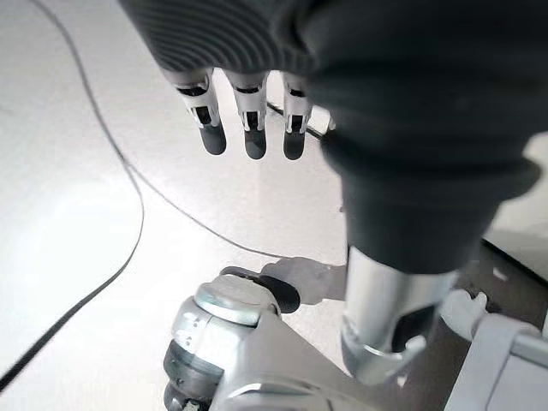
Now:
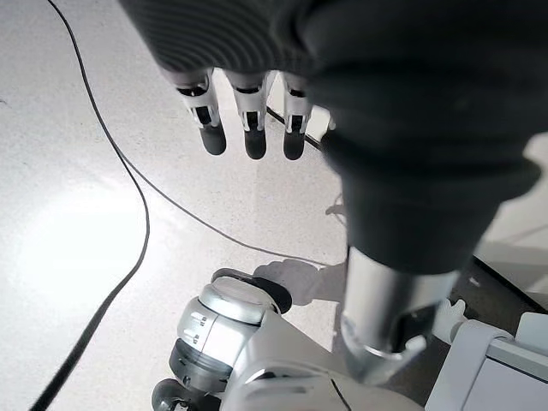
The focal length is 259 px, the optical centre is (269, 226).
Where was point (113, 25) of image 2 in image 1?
[111, 28]
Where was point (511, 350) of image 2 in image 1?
[537, 346]
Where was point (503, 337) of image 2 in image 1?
[529, 332]
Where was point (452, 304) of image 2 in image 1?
[472, 297]
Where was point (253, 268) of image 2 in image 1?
[261, 266]
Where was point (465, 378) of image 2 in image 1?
[488, 377]
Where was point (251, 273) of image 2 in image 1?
[258, 271]
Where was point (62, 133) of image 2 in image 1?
[65, 139]
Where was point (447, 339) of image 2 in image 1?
[467, 335]
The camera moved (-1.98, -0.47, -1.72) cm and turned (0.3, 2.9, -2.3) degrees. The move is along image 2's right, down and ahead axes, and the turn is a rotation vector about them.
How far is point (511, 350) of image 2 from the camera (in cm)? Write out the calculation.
In image 1: (537, 346)
Lens distortion: small
Corrected for the turn = (537, 346) rotated by (-0.3, -2.9, 2.3) degrees = (507, 352)
Parallax in x = 507 - 511 = -4 px, too small to triangulate
Depth by eye ≈ 45.8 cm
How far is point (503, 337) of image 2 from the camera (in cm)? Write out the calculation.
In image 1: (529, 332)
Lens distortion: small
Corrected for the turn = (529, 332) rotated by (-0.3, -2.9, 2.3) degrees = (500, 338)
Parallax in x = 500 - 503 = -3 px, too small to triangulate
Depth by eye ≈ 48.7 cm
